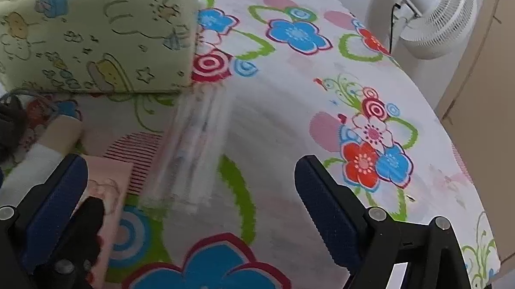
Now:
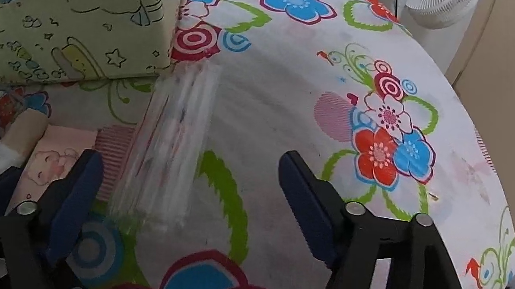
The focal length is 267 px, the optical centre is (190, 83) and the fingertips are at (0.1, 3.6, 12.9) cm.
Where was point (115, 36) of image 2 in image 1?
[148, 56]
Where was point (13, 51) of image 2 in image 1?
[50, 60]
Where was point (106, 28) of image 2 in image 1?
[141, 49]
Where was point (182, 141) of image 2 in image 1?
[206, 145]
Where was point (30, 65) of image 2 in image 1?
[64, 75]
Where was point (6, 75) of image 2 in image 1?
[38, 81]
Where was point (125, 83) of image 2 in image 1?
[150, 98]
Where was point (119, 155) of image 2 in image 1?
[148, 157]
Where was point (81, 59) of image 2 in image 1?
[113, 74]
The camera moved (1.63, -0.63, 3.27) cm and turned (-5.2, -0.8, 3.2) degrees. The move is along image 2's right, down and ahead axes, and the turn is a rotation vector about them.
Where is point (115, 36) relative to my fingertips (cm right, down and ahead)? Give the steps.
Same point in image 1: (148, 56)
Lens distortion: small
Without the rotation = (148, 56) rotated by (5.2, 0.8, -3.2) degrees = (149, 34)
Shift in x = 149 - 115 = 34 px
Pixels from centre = 149 - 190 = -41 px
Depth = (focal length × move right - pixels from centre × move ahead) / shift = (267 × 1.63 - (-41) × 3.27) / 34 = (435.21 - (-134.07)) / 34 = 569.28 / 34 = 16.7 cm
Right of the camera ≈ -4.9 cm
Down from the camera ≈ -3.1 cm
From the fingertips = (right, down, depth) - fingertips = (-4.9, -3.1, 16.7) - (0.1, 3.6, 12.9) = (-5.0, -6.7, 3.8) cm
Between the fingers? no
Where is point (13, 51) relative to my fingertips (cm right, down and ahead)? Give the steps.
Same point in image 1: (50, 60)
Lens distortion: too large to triangulate
Depth by eye ≈ 16.4 cm
Right of the camera ≈ -13.1 cm
Down from the camera ≈ -2.4 cm
From the fingertips = (right, down, depth) - fingertips = (-13.1, -2.4, 16.4) - (0.1, 3.6, 12.9) = (-13.2, -6.0, 3.5) cm
Between the fingers? no
